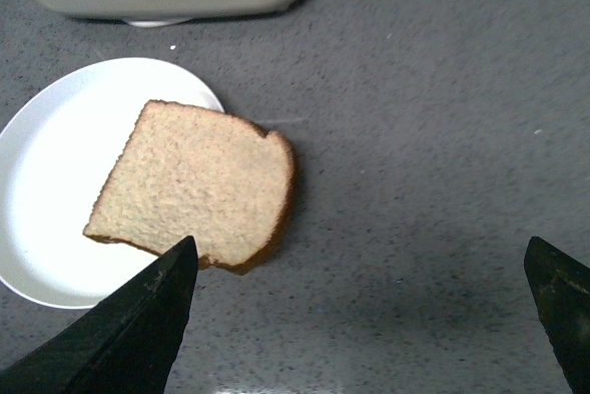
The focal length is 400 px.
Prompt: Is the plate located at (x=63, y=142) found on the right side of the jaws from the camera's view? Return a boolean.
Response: false

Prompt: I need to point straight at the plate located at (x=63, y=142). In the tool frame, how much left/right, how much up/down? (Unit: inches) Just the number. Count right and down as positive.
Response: (-8.3, 3.0)

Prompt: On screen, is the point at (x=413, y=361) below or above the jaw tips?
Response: below

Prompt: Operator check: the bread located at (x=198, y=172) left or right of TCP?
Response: left

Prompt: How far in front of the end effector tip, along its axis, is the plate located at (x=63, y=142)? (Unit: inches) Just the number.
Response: 7.8

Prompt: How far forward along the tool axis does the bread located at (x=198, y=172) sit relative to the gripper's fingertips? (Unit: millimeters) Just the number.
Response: 147

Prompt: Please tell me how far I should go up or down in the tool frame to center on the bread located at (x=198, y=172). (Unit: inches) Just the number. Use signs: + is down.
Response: 2.8

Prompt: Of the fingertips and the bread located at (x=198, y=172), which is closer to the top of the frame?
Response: the bread located at (x=198, y=172)

